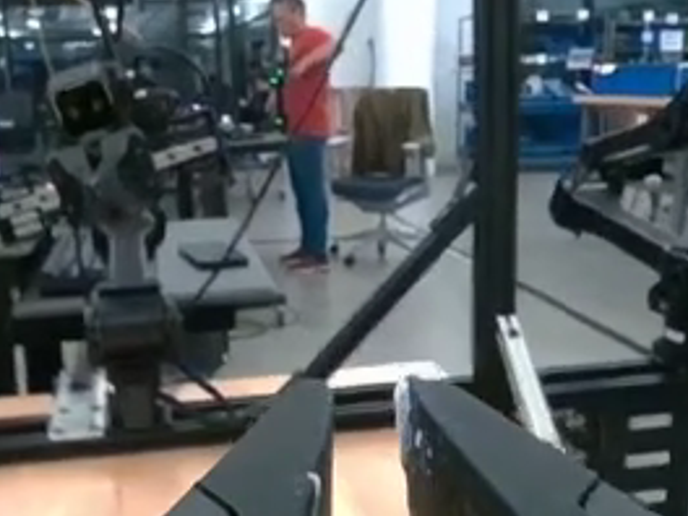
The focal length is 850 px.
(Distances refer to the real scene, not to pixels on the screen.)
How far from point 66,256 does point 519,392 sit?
2.137 ft

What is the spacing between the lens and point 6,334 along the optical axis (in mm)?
1088

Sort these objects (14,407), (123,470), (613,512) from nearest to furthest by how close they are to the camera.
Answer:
(613,512)
(123,470)
(14,407)

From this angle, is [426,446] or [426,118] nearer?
[426,446]

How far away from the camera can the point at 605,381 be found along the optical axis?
3.033 feet

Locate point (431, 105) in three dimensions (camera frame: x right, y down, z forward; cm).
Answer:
(55.2, -98.7, 553.2)

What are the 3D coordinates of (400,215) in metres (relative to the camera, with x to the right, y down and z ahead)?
(0.352, -0.280, 5.564)

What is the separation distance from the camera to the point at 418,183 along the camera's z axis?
5.381 m

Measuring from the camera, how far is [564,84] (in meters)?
5.698

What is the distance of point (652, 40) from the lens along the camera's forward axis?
579.2cm

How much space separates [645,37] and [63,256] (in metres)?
5.417

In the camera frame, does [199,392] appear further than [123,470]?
Yes

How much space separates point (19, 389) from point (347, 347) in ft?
1.736

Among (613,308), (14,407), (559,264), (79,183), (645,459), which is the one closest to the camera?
(79,183)

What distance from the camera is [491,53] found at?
0.812 meters

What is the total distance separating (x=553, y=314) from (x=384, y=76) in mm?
2143

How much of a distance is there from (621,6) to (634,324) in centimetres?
274.1

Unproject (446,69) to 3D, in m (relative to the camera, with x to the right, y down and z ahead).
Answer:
(0.654, -1.224, 5.539)

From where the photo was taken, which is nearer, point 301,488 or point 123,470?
point 301,488

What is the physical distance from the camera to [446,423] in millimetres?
90

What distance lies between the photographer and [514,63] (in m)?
0.819

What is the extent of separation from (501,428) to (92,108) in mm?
599

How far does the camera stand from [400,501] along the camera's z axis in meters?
0.707
